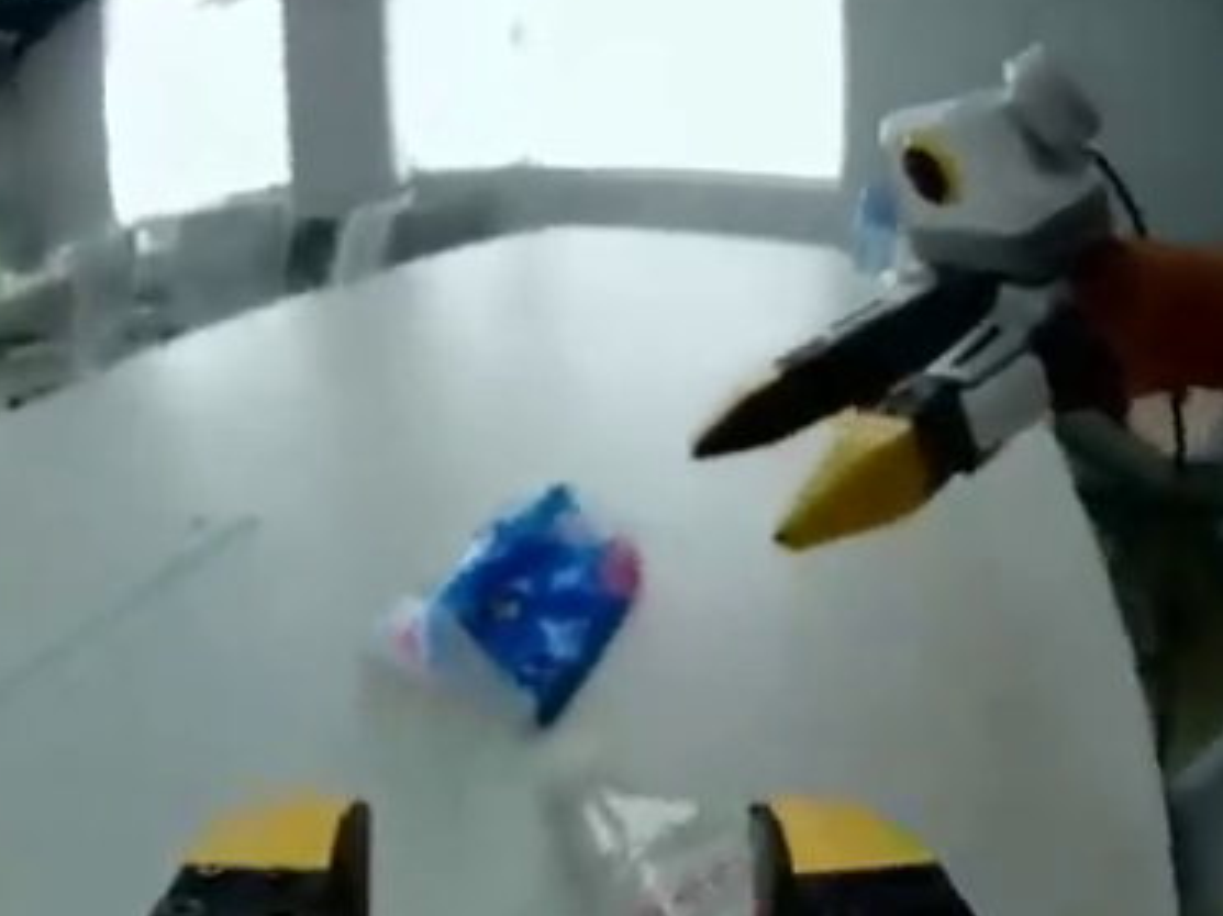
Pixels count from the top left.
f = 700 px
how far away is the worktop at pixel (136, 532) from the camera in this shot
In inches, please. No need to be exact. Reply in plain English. The worktop at pixel (136, 532) lies at roughly 18 in from the camera.
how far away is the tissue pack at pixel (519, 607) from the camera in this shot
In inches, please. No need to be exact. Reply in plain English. The tissue pack at pixel (519, 607) lies at roughly 13 in from the camera.
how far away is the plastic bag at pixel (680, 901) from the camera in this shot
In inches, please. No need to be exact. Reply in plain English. The plastic bag at pixel (680, 901) lies at roughly 6 in from the camera.
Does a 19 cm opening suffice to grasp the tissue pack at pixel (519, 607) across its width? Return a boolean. true
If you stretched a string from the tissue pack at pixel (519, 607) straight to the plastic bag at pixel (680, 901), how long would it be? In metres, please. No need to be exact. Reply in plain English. Straight-line distance, the tissue pack at pixel (519, 607) to the plastic bag at pixel (680, 901): 0.19 m.
